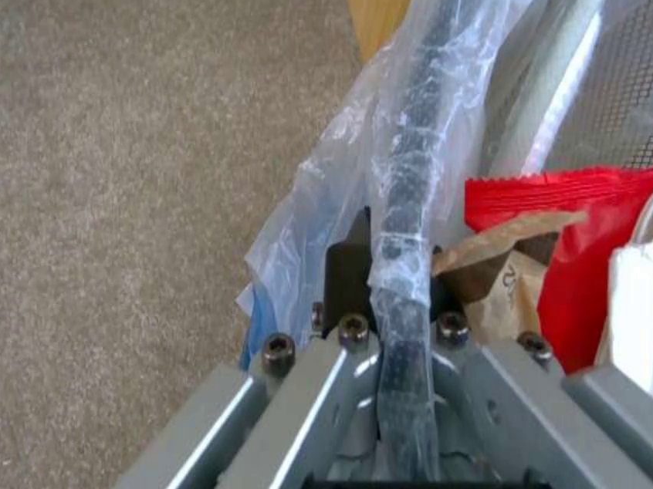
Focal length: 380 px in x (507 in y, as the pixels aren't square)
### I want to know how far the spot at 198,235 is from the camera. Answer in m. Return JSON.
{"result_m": 0.36}

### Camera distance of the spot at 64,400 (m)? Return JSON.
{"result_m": 0.31}

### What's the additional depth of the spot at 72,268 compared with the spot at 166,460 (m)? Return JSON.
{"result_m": 0.27}

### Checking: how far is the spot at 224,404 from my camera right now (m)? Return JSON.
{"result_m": 0.08}

